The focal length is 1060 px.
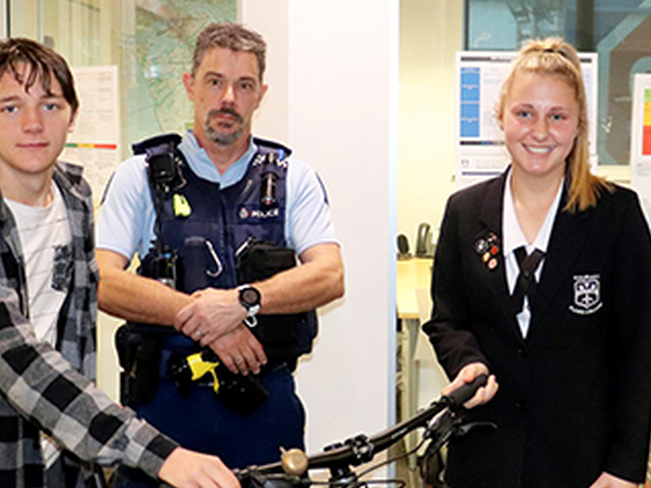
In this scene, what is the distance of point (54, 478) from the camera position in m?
2.03

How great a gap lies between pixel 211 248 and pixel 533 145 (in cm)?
84

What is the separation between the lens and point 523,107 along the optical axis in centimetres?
206

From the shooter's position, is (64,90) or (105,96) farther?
(105,96)

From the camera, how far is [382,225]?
3.19 metres

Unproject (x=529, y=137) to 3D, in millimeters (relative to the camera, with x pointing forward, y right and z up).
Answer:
(2050, 400, 208)

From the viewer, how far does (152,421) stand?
2.47 m

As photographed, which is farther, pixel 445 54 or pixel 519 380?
pixel 445 54

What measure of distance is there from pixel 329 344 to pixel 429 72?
2.89 ft

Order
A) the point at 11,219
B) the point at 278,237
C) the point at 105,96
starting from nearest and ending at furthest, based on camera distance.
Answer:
the point at 11,219, the point at 278,237, the point at 105,96

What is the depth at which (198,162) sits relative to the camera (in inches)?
101

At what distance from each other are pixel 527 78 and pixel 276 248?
29.6 inches

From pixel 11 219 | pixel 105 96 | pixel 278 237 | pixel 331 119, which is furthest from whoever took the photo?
pixel 105 96

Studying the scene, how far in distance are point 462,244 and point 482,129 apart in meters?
1.13

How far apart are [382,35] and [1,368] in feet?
5.73

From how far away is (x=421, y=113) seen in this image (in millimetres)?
3219

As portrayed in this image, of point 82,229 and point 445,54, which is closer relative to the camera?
point 82,229

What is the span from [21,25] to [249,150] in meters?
1.77

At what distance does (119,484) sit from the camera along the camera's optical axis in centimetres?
249

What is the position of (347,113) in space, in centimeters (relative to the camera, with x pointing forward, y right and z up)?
(315, 7, 39)

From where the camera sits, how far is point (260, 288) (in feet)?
8.00

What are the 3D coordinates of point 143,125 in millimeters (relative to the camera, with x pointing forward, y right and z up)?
(3874, -645, 422)

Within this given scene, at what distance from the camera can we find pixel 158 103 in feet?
12.7
